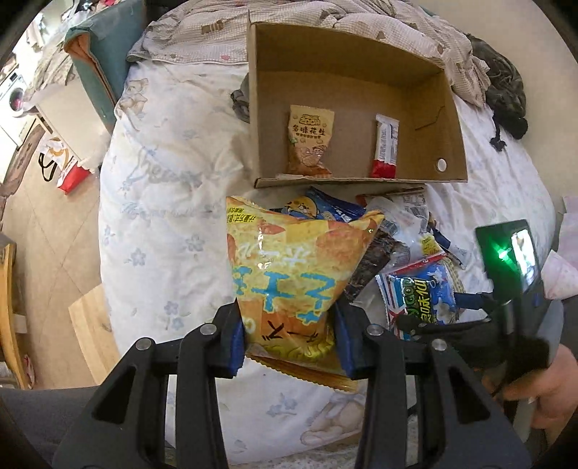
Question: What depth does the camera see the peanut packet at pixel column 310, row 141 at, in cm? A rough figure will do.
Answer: 27 centimeters

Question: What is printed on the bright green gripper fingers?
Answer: The gripper fingers are black, not green.

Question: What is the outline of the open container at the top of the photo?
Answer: Roughly rectangular

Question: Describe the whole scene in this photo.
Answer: A black gripper holds a yellow and orange packet above a surface covered with a pale patterned sheet. Behind it are a pile of assorted packets and an open brown box with two items inside. A person's hand is at the right, next to a black device with a screen.

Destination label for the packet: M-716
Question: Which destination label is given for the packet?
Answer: The packet's destination label is M-716.

